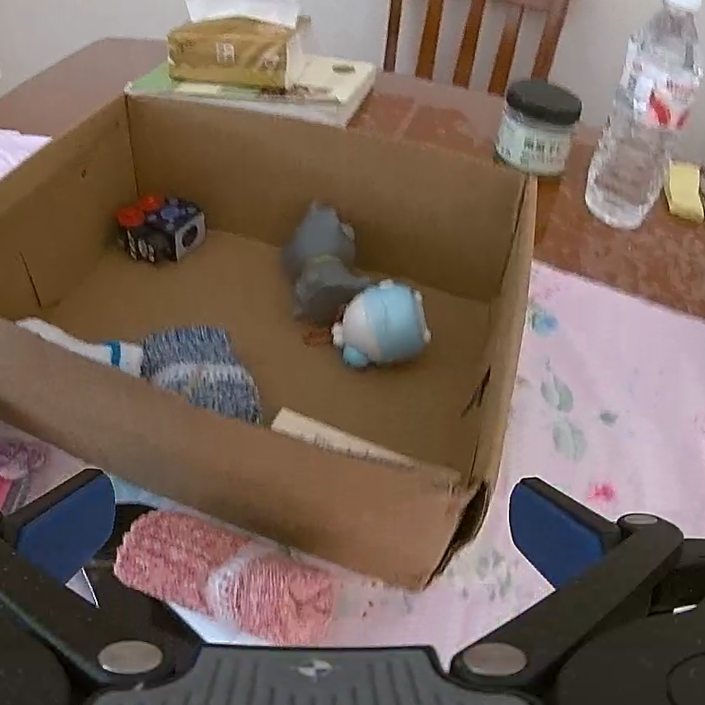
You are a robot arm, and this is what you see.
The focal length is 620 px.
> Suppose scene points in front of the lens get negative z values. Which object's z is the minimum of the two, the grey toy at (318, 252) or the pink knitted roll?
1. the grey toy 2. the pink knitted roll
1
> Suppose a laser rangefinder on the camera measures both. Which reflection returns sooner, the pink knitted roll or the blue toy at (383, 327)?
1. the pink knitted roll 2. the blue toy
1
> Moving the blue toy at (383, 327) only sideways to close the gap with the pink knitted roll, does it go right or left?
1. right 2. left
2
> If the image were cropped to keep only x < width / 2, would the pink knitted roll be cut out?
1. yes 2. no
2
